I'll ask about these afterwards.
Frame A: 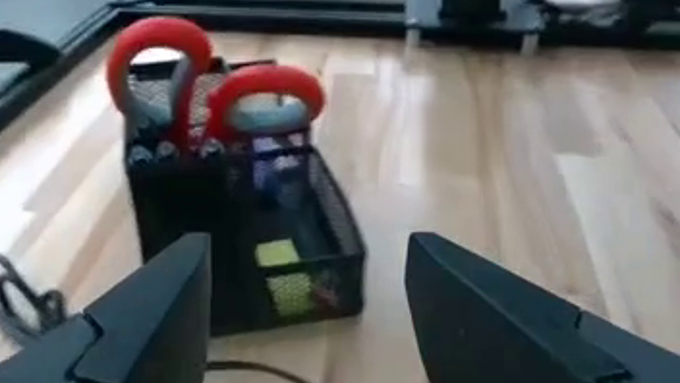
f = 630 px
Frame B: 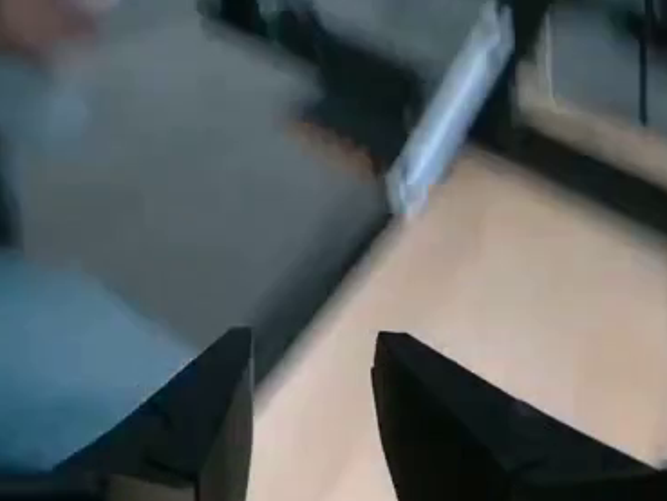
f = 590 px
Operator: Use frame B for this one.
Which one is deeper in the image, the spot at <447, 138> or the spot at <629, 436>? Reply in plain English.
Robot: Ranking the spot at <629, 436> and the spot at <447, 138> by depth, the farther comes out as the spot at <447, 138>.
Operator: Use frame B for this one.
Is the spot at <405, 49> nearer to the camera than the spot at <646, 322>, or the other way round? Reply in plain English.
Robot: Of the two, the spot at <646, 322> and the spot at <405, 49>, the one nearest the camera is the spot at <646, 322>.
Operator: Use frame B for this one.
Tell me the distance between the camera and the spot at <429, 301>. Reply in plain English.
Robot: The camera is separated from the spot at <429, 301> by 377 millimetres.
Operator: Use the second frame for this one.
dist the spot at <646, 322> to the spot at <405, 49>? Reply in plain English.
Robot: Measured in 3D, the distance from the spot at <646, 322> to the spot at <405, 49> is 295 millimetres.
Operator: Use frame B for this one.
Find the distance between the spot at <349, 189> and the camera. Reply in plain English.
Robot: The spot at <349, 189> lies at roughly 437 millimetres from the camera.
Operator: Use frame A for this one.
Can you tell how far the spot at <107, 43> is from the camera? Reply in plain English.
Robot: The spot at <107, 43> lies at roughly 610 millimetres from the camera.
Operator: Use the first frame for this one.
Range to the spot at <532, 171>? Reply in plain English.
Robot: The range from the camera to the spot at <532, 171> is 430 millimetres.
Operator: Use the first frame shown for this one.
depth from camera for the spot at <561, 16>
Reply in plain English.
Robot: The distance from the camera to the spot at <561, 16> is 610 millimetres.
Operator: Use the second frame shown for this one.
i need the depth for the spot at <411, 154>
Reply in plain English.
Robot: Judging by eye, the spot at <411, 154> is 445 millimetres from the camera.
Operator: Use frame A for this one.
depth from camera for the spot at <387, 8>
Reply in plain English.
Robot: The spot at <387, 8> sits 655 millimetres from the camera.
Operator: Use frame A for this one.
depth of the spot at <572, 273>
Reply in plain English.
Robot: From the lens, the spot at <572, 273> is about 347 millimetres away.
